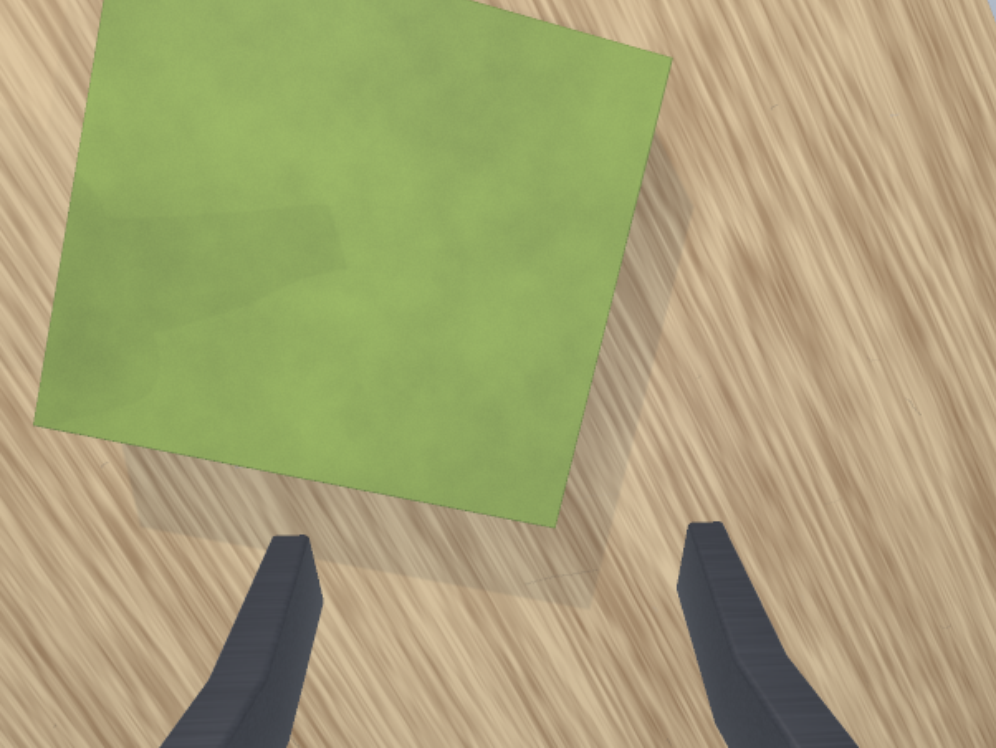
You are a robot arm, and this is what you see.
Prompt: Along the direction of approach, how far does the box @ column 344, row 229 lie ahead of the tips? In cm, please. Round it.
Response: 19 centimeters.

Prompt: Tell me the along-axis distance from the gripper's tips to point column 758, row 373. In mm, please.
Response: 218 millimeters.

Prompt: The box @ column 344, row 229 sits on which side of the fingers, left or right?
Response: Left.

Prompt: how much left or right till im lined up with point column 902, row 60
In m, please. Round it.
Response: 0.22 meters to the right.

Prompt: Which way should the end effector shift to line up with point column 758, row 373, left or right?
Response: Right.

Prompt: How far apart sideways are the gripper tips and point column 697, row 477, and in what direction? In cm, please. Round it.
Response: 11 centimeters to the right.

